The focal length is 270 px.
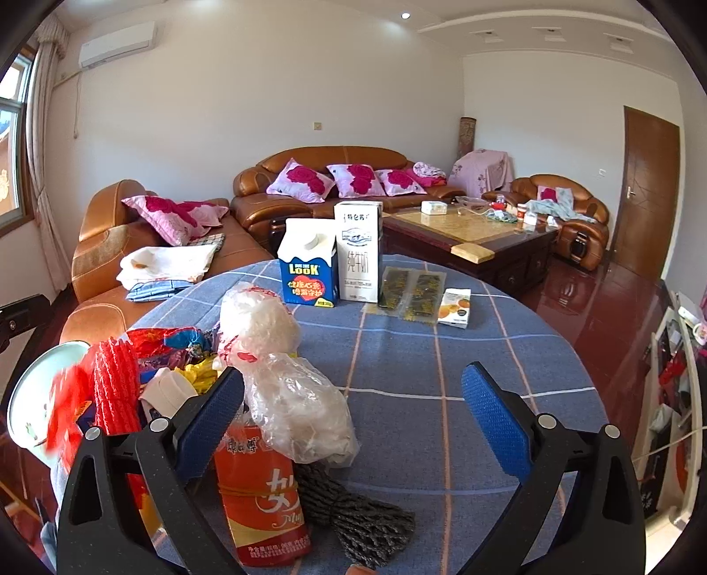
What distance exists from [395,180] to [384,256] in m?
2.301

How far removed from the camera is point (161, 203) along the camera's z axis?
1.204 metres

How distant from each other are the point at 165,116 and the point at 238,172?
0.976 metres

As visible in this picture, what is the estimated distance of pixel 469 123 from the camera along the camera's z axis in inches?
138.03

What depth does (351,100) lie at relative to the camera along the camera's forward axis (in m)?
2.583

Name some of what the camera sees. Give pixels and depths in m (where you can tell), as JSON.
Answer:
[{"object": "clear plastic bag", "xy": [292, 398]}, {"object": "blue checked tablecloth", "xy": [442, 354], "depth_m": 0.275}, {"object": "blue LOOK carton", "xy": [309, 274], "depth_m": 0.347}, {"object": "orange drink container", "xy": [261, 486], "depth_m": 0.113}, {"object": "small orange box", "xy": [455, 307], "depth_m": 0.318}, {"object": "white milk carton", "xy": [357, 252], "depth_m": 0.342}]

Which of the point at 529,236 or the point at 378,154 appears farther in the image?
the point at 378,154

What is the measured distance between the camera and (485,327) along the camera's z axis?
1.008ft

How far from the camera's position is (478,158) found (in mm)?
3231

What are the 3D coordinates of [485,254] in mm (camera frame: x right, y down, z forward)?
(554, -147, 1009)

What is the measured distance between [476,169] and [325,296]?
143.18 inches

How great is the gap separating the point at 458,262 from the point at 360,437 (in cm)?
101.9

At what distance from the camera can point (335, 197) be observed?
232.7 centimetres

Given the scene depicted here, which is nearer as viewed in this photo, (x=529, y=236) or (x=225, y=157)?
(x=529, y=236)

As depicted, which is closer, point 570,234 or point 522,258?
point 522,258

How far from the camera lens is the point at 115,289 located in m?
0.836

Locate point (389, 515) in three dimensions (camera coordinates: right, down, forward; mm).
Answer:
(22, 126, 113)

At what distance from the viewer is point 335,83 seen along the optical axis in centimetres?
239.9
